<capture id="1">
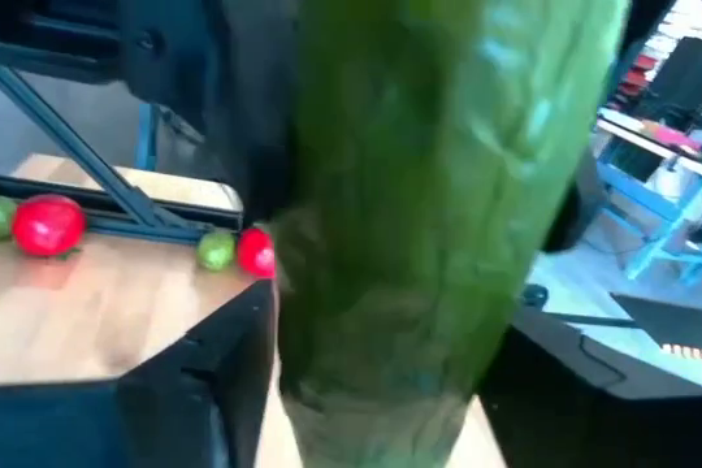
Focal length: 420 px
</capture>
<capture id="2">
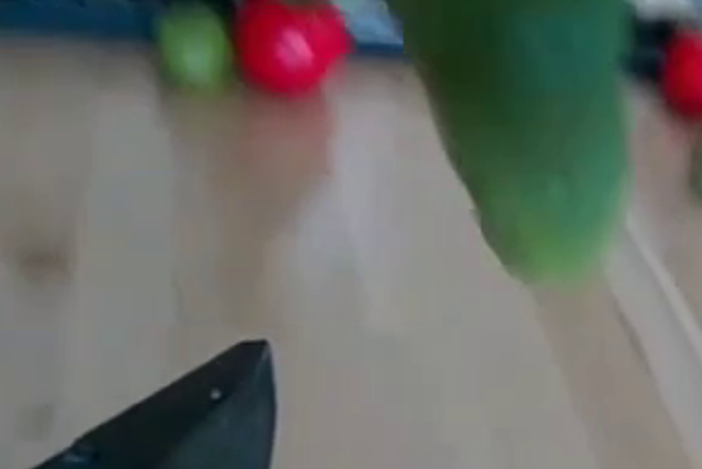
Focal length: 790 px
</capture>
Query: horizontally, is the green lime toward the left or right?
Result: left
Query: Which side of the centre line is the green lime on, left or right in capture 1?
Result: left
